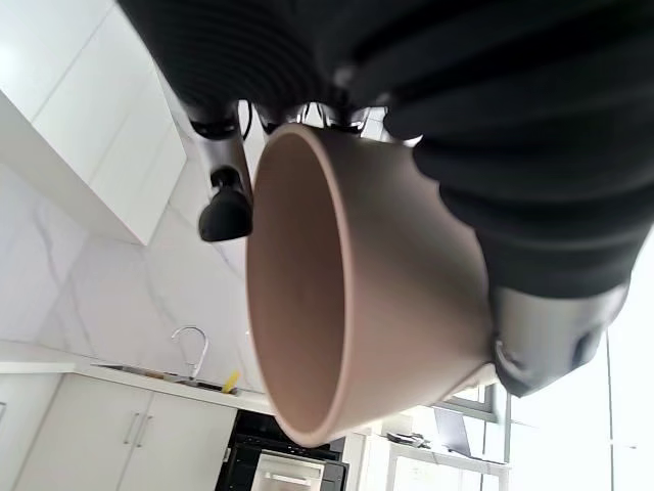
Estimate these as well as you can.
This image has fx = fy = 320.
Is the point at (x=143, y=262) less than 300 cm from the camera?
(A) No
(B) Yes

(B)

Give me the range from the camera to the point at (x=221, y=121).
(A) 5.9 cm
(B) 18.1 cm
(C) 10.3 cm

(C)

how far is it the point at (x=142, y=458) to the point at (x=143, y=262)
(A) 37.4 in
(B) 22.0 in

(A)

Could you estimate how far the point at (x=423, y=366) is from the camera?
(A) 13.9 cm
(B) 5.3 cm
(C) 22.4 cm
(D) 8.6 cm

(D)

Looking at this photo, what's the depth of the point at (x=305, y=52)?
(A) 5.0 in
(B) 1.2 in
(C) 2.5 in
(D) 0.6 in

(C)

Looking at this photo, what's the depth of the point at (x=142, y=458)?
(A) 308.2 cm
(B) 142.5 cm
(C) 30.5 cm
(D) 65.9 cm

(B)

